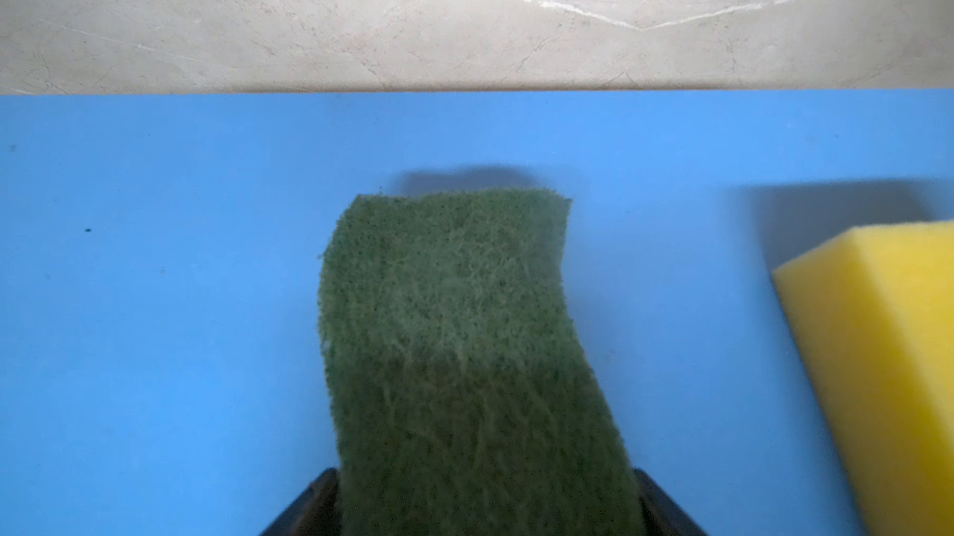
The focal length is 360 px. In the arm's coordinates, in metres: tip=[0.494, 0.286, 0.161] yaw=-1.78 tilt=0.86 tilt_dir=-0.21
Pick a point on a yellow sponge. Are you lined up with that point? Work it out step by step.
Yellow sponge: pixel (900, 298)
Where the gripper would land, going straight down: (480, 482)
Error right in the picture: about 0.106 m
Error up in the picture: about 0.041 m
Picture right, in the arm's axes = (cos(yaw), sin(yaw)) = (cos(-1.78), sin(-1.78)) = (-0.208, -0.978)
Picture up, in the arm's axes = (-sin(yaw), cos(yaw)) = (0.978, -0.208)
Move = error right * picture right + error up * picture up = 0.106 * (-0.208, -0.978) + 0.041 * (0.978, -0.208) = (0.018, -0.112) m
Goal = tip + move = (0.494, 0.286) + (0.018, -0.112) = (0.512, 0.174) m
Distance to move = sqrt(0.018^2 + (-0.112)^2) = 0.113 m
Lined up (within 0.02 m)? 0.113 >= 0.02, so no
